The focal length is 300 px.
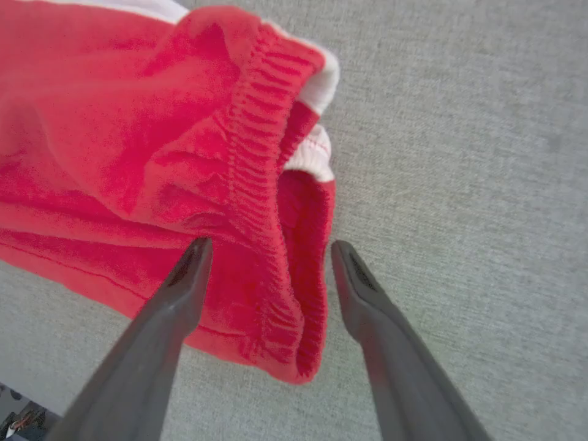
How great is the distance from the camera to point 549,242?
0.116 meters

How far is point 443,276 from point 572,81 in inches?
3.28

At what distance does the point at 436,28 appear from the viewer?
12.0 centimetres

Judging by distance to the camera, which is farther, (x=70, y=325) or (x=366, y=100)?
(x=70, y=325)

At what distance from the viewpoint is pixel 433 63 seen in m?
0.120

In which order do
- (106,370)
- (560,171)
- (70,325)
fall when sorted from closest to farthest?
1. (106,370)
2. (560,171)
3. (70,325)

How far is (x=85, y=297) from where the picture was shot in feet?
0.473

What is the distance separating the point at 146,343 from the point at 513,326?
12.5 centimetres

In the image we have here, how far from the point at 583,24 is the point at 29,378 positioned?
317 mm

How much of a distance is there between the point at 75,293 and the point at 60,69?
108 millimetres

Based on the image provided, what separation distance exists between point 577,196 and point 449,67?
64 millimetres

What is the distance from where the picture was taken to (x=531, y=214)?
4.57 inches

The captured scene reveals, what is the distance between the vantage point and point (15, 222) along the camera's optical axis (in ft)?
0.430

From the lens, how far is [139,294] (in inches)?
5.07

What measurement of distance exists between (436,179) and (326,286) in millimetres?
58

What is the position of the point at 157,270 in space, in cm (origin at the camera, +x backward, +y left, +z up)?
(-12.8, 6.0, -2.2)

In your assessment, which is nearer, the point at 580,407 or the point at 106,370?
the point at 106,370

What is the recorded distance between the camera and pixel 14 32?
13.4 cm

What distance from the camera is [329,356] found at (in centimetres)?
12.8

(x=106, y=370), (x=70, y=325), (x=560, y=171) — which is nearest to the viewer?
(x=106, y=370)

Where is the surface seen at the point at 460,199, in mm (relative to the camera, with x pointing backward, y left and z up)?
(-119, -61, 8)

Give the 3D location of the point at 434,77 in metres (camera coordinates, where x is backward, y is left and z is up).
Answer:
(-0.120, -0.053, 0.054)

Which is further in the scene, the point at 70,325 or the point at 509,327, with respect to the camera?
the point at 70,325
